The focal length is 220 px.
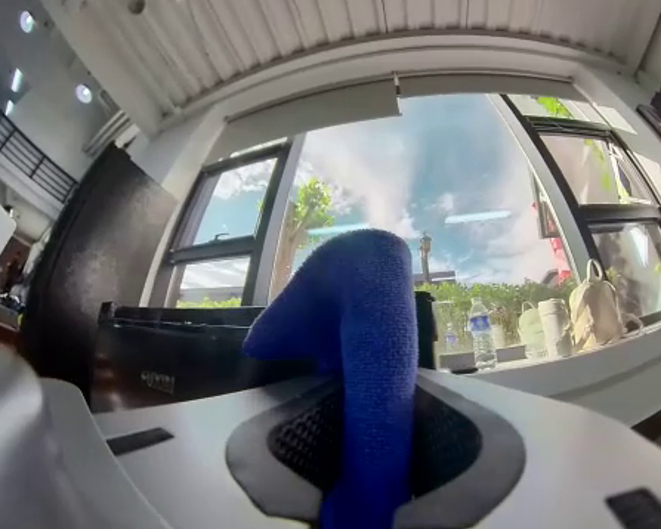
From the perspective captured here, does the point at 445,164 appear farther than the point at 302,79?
No

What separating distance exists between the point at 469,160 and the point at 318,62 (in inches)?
63.38

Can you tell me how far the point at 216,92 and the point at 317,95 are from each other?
3.629 feet

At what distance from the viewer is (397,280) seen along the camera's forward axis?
8.2 cm

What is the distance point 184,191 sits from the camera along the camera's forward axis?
1.733m

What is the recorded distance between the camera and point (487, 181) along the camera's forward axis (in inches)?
41.11

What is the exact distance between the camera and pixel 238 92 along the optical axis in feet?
6.089

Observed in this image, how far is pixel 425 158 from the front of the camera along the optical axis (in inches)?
48.12

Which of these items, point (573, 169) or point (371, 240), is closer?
point (371, 240)

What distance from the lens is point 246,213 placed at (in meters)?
1.513

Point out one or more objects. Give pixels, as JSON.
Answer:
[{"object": "window ledge", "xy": [639, 356]}]

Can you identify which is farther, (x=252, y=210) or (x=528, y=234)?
(x=252, y=210)

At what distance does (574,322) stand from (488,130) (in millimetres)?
1399

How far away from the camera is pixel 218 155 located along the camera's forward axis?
1.826m

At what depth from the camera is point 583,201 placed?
771 millimetres

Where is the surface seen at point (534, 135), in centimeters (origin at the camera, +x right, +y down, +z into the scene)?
(128.2, -85.9, 92.8)

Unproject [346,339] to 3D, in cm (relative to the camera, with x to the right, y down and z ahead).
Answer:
(0.6, 2.9, 8.4)

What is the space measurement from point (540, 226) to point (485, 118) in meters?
0.975
